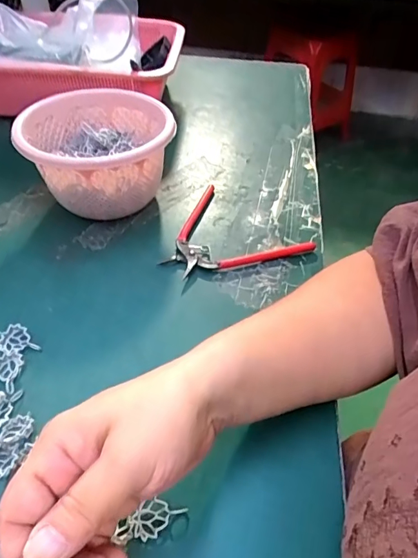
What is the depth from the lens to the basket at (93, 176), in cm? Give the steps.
Edge pixels: (11, 133), (176, 133)
True size across the line of sight ≈ 17.0 cm
Apparent size = 176 − 11 = 165 px
Focal length ≈ 430 px
Depth = focal length × true size ÷ apparent size = 430 × 17.0 ÷ 165 = 44.3 cm
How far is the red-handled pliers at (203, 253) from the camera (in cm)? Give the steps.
Edge pixels: (205, 189), (314, 251)
True size across the line of sight ≈ 12.5 cm
Apparent size = √((314 − 205)² + (251 − 189)²) = 125 px
Depth = focal length × true size ÷ apparent size = 430 × 12.5 ÷ 125 = 43.0 cm
